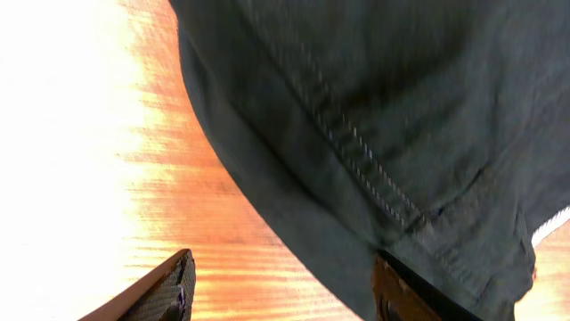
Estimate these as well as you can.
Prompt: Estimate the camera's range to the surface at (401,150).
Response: Depth: 142 mm.

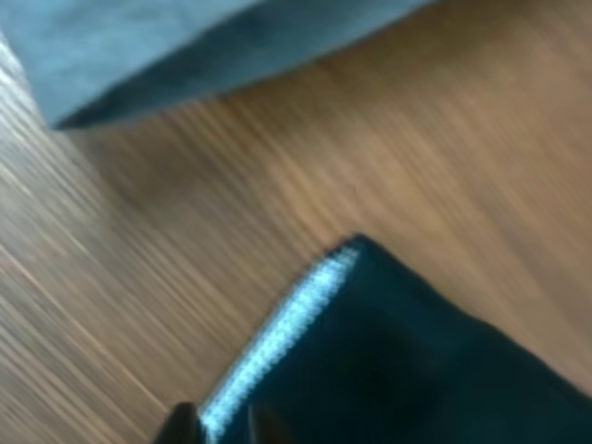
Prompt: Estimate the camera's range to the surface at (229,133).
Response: Depth: 176 mm.

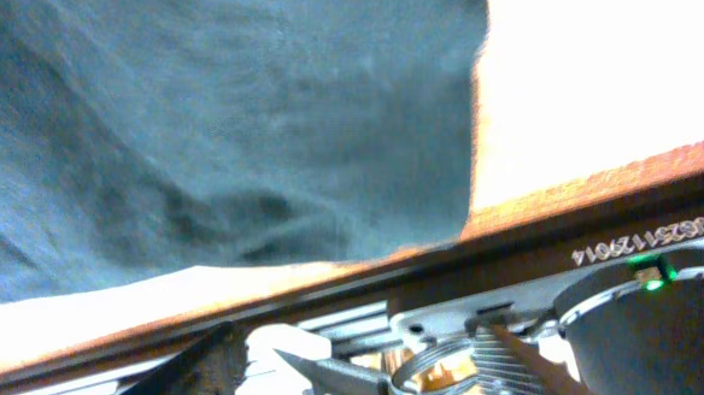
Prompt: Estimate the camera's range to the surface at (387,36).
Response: Depth: 99 mm.

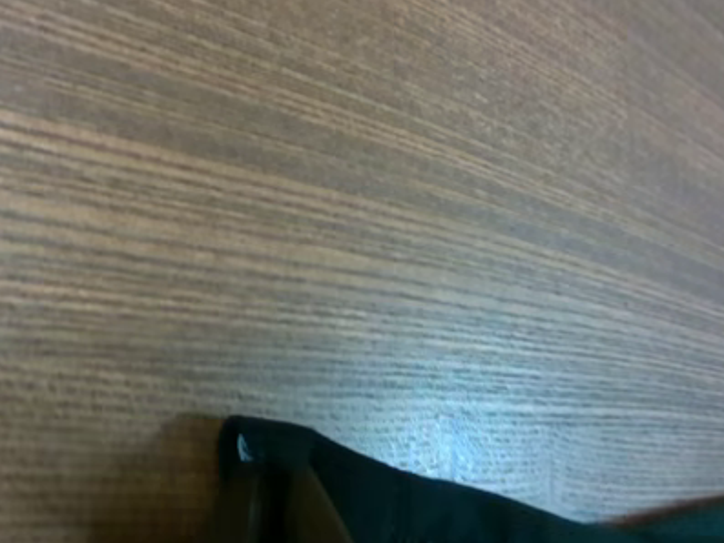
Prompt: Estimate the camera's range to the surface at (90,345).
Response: Depth: 91 mm.

